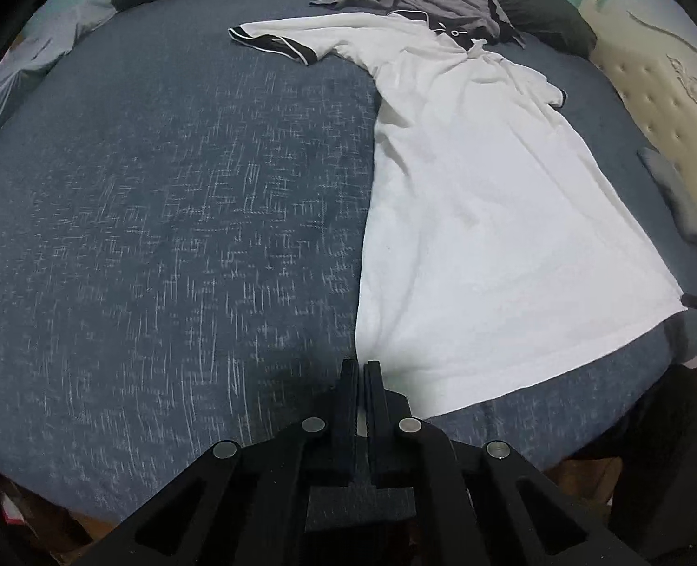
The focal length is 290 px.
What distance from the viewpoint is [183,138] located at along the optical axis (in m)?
0.188

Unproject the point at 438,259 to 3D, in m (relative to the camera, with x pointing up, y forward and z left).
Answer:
(0.015, 0.178, -0.058)

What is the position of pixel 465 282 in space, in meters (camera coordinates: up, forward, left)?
(0.001, 0.176, -0.077)

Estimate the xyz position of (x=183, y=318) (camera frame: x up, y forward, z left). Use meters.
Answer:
(-0.019, 0.137, 0.090)

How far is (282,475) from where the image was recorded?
0.057 meters

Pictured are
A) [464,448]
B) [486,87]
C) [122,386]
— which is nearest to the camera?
[464,448]

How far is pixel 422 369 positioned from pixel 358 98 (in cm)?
25.0

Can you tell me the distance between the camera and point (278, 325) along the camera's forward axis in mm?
149

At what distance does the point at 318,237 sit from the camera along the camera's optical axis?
0.174 meters

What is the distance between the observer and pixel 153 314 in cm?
13.3

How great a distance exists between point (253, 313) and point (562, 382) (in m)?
0.229

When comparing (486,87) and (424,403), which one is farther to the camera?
(486,87)

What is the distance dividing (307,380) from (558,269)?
216 mm

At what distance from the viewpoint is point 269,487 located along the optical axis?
0.173 feet

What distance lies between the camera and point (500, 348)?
0.168 meters

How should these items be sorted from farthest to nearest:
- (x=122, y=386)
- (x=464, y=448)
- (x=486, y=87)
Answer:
(x=486, y=87), (x=122, y=386), (x=464, y=448)

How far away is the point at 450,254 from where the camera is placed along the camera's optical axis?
18.1cm

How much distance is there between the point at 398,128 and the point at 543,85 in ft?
1.324

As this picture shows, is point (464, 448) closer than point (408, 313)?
Yes

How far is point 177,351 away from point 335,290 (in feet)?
0.314

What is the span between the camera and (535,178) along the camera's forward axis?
0.230 meters

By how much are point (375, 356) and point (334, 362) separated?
2.3 cm

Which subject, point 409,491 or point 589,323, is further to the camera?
point 589,323
